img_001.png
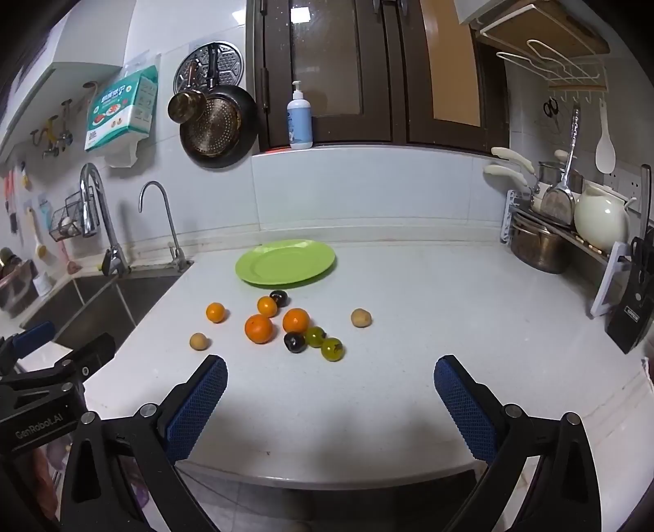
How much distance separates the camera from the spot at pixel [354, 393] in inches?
10.4 inches
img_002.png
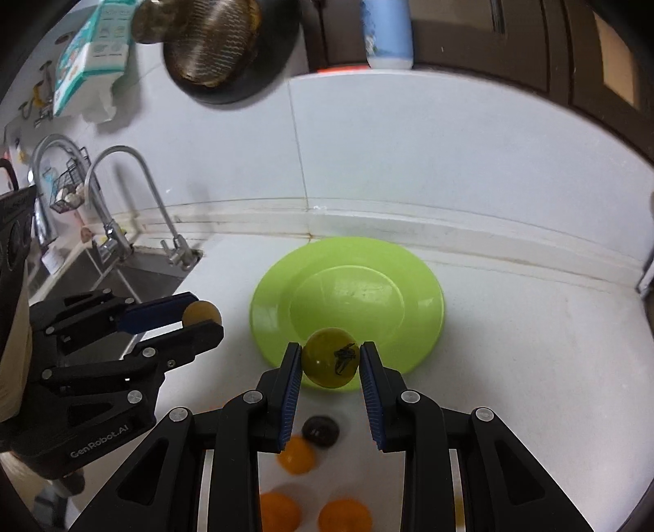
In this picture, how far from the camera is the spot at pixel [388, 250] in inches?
13.0 inches
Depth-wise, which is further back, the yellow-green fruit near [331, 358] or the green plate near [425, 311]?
the green plate
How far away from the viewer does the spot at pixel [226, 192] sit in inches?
15.8 inches
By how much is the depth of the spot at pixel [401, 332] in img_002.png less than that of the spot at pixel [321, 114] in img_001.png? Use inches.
12.9 inches
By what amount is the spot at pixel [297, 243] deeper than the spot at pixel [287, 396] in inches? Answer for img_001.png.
14.1 inches
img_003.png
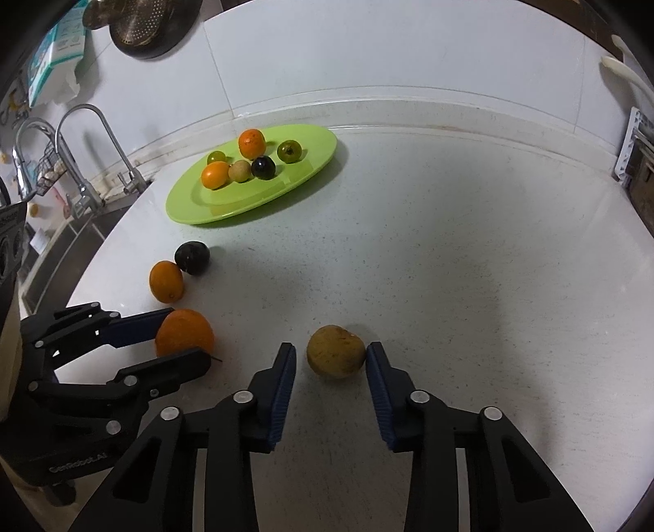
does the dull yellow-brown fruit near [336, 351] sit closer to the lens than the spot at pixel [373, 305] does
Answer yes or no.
yes
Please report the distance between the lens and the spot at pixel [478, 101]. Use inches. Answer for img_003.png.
9.7 inches
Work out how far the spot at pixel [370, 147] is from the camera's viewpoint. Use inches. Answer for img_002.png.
11.4 inches
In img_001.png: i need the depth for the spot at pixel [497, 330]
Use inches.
13.0 inches
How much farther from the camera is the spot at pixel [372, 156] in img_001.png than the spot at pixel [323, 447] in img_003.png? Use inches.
18.0 inches
